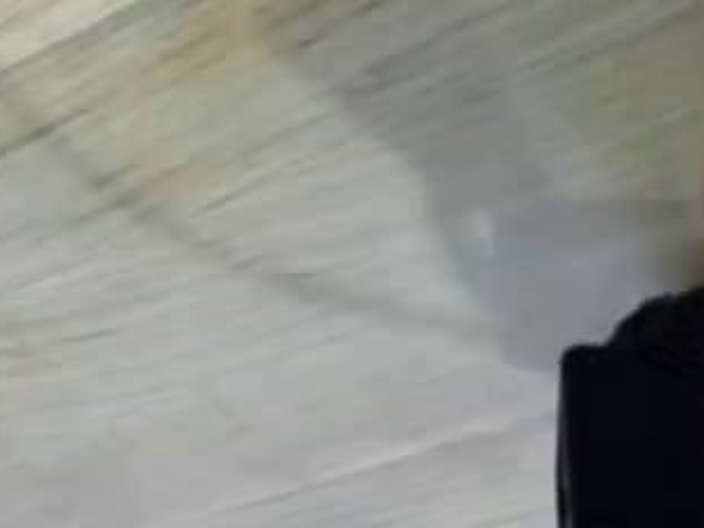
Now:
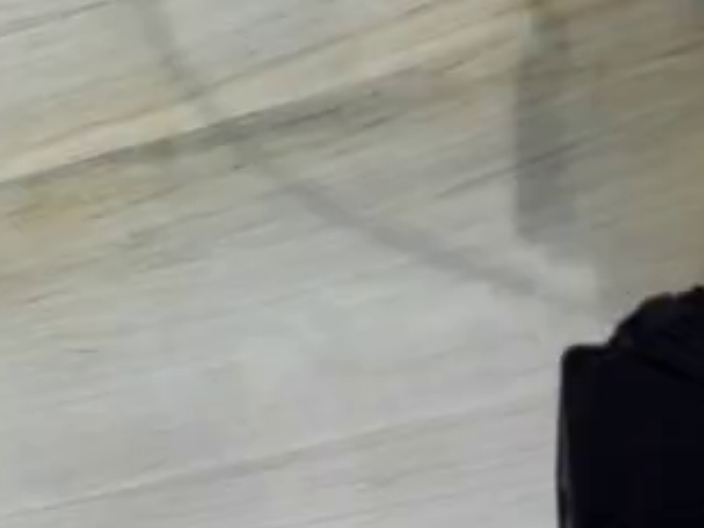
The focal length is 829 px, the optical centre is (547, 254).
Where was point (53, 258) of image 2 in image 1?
[242, 128]
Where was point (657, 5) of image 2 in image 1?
out of view
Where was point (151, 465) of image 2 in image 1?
[417, 428]
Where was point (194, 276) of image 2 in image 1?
[474, 129]
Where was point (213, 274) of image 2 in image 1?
[504, 121]
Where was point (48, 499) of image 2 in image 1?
[276, 487]
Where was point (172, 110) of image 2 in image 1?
out of view
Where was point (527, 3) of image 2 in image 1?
out of view
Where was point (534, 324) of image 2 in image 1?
out of view
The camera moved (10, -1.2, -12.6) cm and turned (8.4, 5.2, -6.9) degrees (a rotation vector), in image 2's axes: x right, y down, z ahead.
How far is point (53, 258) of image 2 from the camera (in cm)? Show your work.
In image 1: (242, 128)
Lens distortion: small
With the camera's turn undone = (242, 128) rotated by (-8.4, -5.2, 6.9) degrees = (169, 207)
Disparity in x = 169 - 53 = 116 px
Pixels from centre = 169 - 547 = -378 px
Depth = (focal length × move right - pixels from centre × move ahead) / disparity = (829 × 10 - (-378) × (-12.6)) / 116 = (8290 - 4762.8) / 116 = 3527.2 / 116 = 30.4 cm
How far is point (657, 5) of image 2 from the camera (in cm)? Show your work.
In image 1: out of view, so can't triangulate
Depth by eye ≈ 26.7 cm
